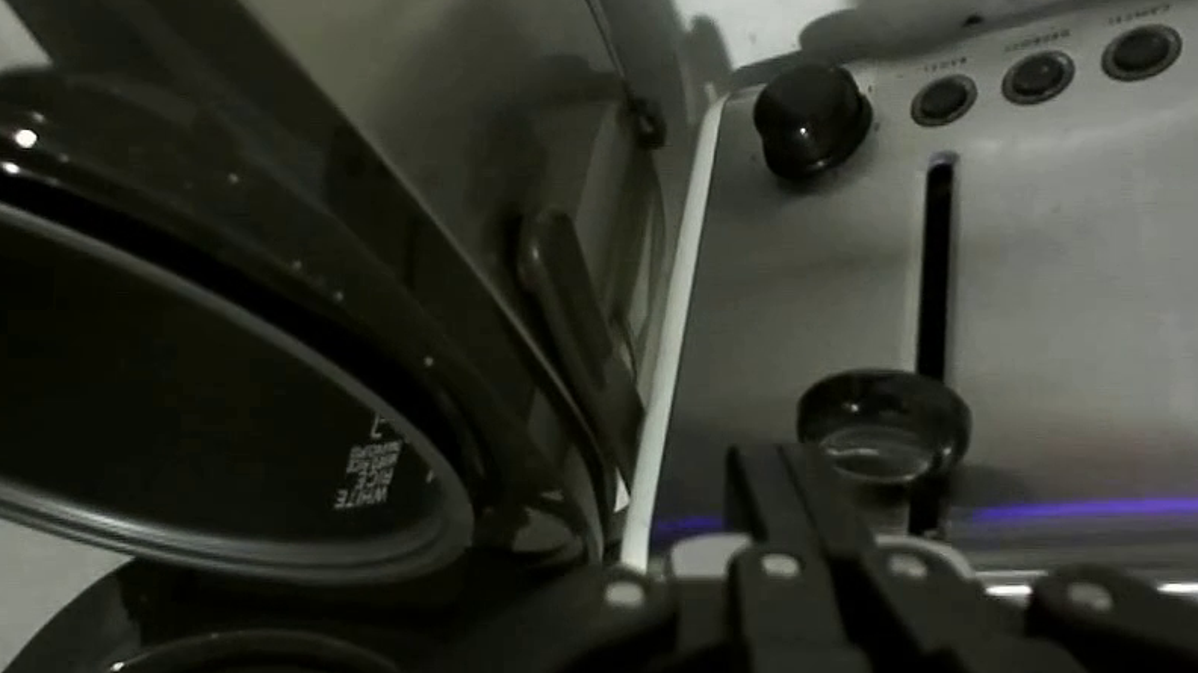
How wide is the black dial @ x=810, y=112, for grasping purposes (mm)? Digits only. 27
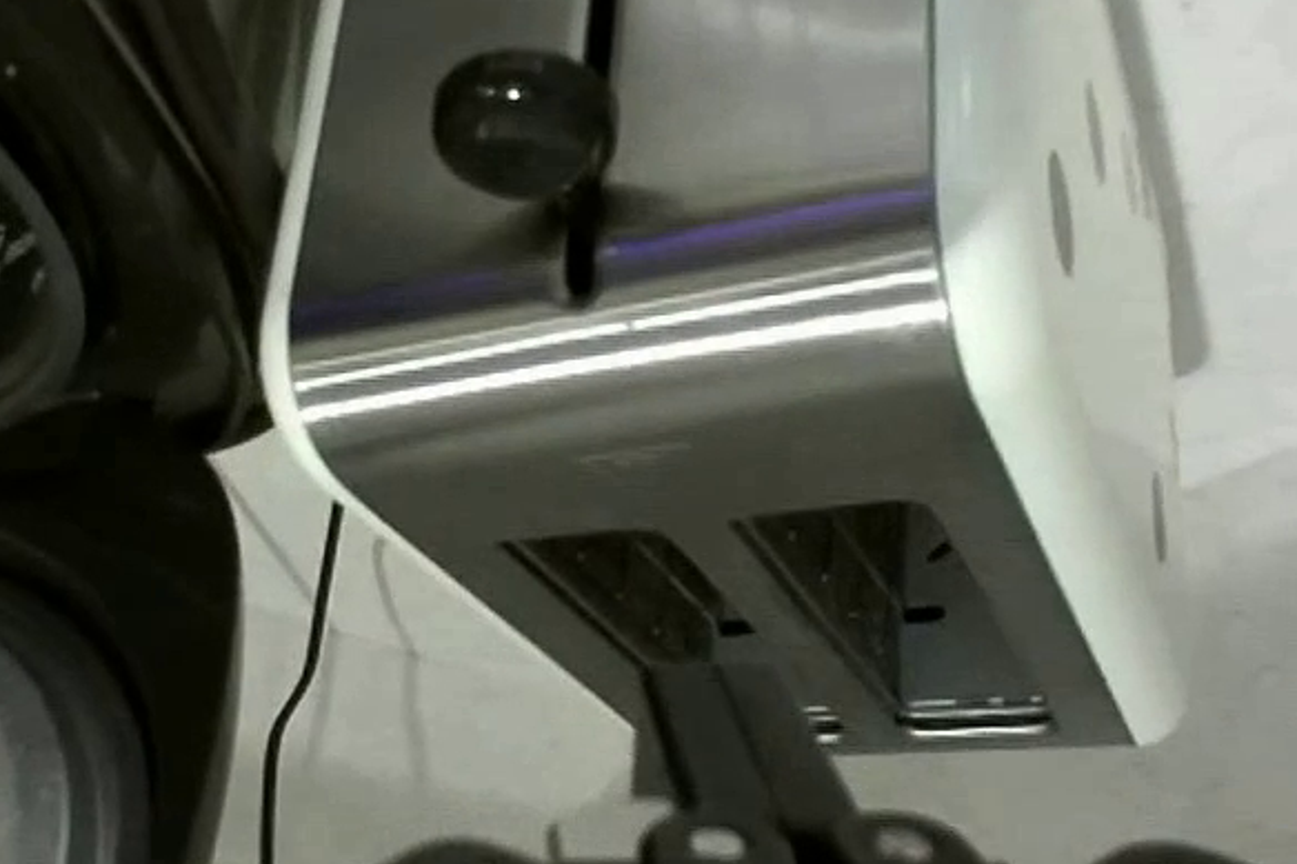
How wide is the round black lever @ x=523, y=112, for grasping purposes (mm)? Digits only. 32
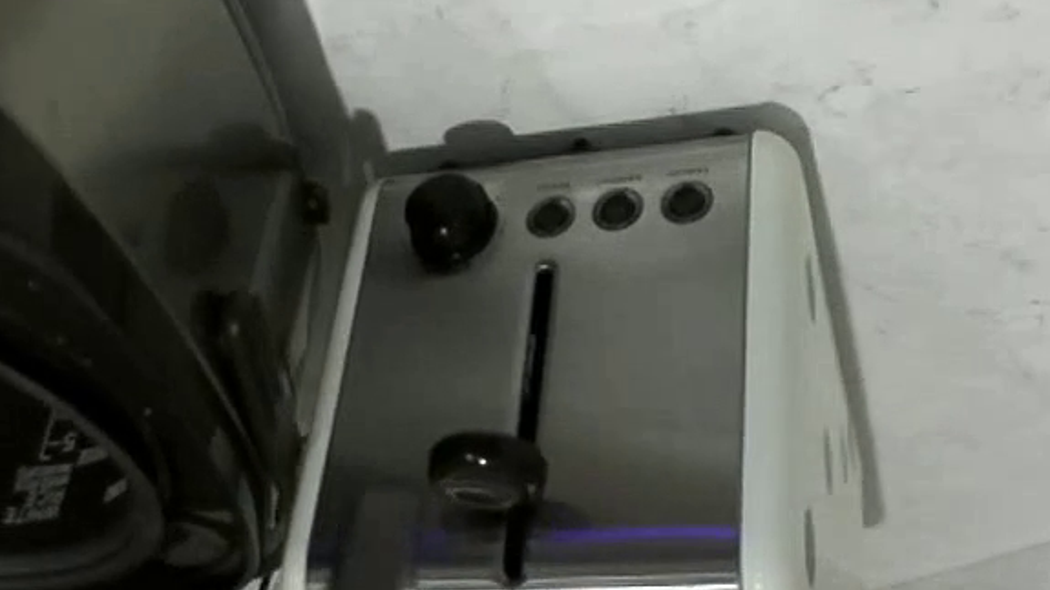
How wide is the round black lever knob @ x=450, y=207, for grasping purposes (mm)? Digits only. 29
